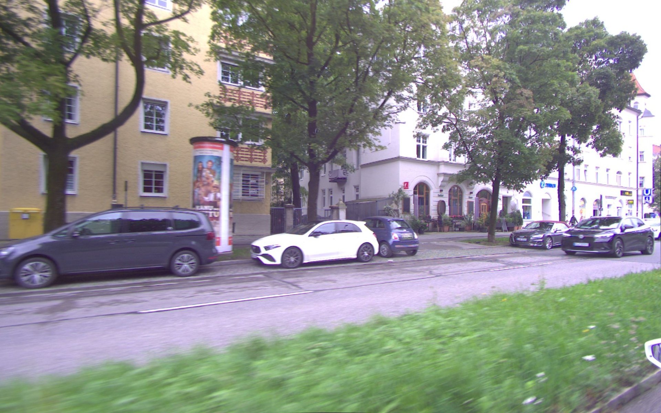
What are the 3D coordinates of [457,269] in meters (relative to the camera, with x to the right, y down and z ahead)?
(3.45, 1.61, 9.37)

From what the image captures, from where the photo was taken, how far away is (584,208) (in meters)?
40.3

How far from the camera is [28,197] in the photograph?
14503mm

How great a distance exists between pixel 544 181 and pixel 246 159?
3185 cm

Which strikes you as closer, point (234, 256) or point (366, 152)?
point (234, 256)

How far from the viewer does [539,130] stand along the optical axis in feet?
53.7

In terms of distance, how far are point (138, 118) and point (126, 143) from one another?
1.33 metres

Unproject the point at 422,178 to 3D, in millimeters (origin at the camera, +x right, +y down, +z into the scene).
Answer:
(6996, -2285, 26595)

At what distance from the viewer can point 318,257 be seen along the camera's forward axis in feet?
35.4

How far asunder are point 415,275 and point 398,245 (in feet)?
14.2

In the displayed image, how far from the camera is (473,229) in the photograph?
27228 millimetres

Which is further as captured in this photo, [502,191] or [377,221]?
[502,191]

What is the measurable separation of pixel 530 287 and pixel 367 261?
5208 mm

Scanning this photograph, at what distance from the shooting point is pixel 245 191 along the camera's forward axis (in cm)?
1930

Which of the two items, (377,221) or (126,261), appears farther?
(377,221)

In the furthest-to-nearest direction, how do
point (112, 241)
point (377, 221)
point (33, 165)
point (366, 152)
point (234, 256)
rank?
point (366, 152) > point (33, 165) > point (377, 221) > point (234, 256) > point (112, 241)

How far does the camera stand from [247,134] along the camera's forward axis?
44.7 feet

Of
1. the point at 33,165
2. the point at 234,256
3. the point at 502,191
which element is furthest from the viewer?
the point at 502,191

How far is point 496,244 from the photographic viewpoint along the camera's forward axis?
1756cm

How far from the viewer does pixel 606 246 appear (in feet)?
43.6

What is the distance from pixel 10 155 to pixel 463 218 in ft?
93.5

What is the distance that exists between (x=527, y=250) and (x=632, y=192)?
1834 inches

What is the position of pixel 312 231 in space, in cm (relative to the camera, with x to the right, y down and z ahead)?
(-65, 68, 1059)
